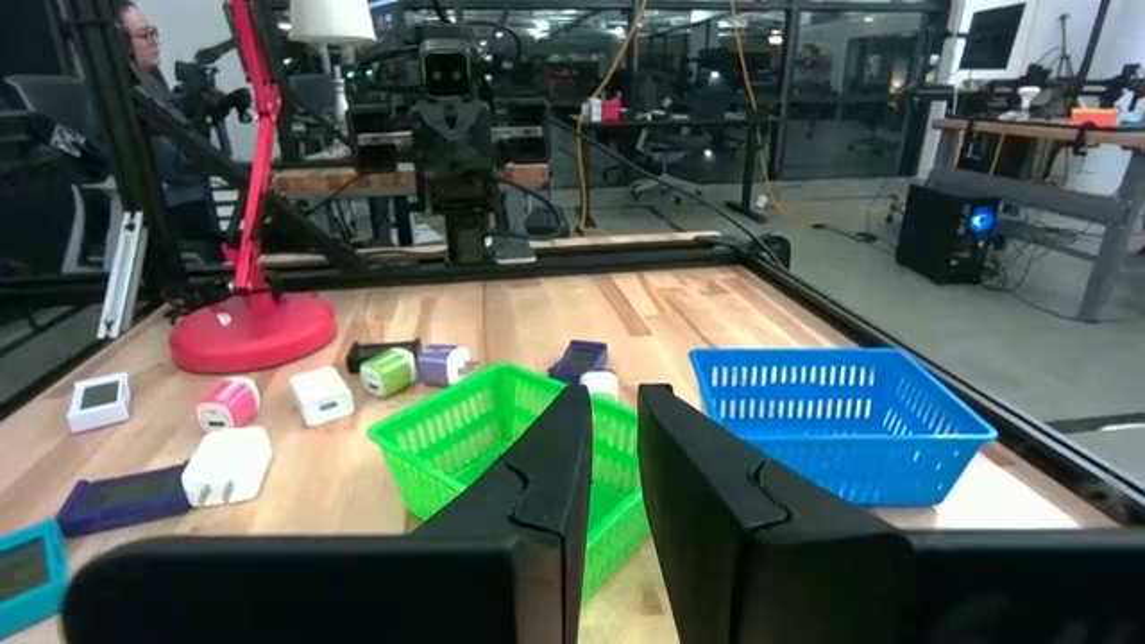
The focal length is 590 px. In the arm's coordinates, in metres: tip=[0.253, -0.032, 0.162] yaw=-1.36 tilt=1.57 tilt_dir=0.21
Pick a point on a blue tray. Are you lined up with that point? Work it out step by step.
Blue tray: at (845, 412)
Going straight down, the gripper lands: below the image
Offset right in the image ≈ 0.179 m
Offset up in the image ≈ 0.275 m
Image right, in the arm's axes = (cos(yaw), sin(yaw)) = (cos(-1.36), sin(-1.36)) = (0.209, -0.978)
Image up, in the arm's axes = (-sin(yaw), cos(yaw)) = (0.978, 0.209)
Move = offset right × image right + offset up × image up = 0.179 × (0.209, -0.978) + 0.275 × (0.978, 0.209) = (0.306, -0.118) m
Goal = tip + move = (0.253, -0.032) + (0.306, -0.118) = (0.559, -0.150) m
Distance to move = √(0.306² + (-0.118)²) = 0.328 m
Lined up (within 0.02 m)? 0.328 ≥ 0.02, so no
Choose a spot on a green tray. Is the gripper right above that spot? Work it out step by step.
Green tray: at (442, 439)
Going straight down, the gripper lands: below the image
Offset right in the image ≈ -0.098 m
Offset up in the image ≈ 0.218 m
Image right, in the arm's axes = (cos(yaw), sin(yaw)) = (cos(-1.36), sin(-1.36)) = (0.209, -0.978)
Image up, in the arm's axes = (-sin(yaw), cos(yaw)) = (0.978, 0.209)
Move = offset right × image right + offset up × image up = -0.098 × (0.209, -0.978) + 0.218 × (0.978, 0.209) = (0.193, 0.141) m
Goal = tip + move = (0.253, -0.032) + (0.193, 0.141) = (0.446, 0.109) m
Distance to move = √(0.193² + 0.141²) = 0.239 m
Lined up (within 0.02 m)? 0.239 ≥ 0.02, so no
